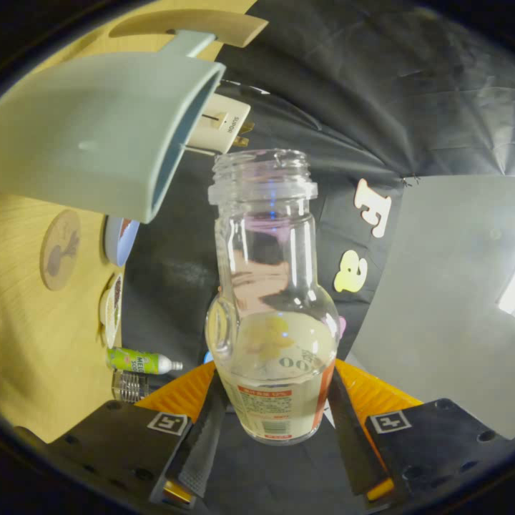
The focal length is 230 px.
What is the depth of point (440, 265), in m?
1.185
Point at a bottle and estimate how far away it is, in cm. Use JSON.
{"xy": [272, 337], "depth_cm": 8.6}
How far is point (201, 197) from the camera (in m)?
0.751
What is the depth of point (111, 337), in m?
0.338
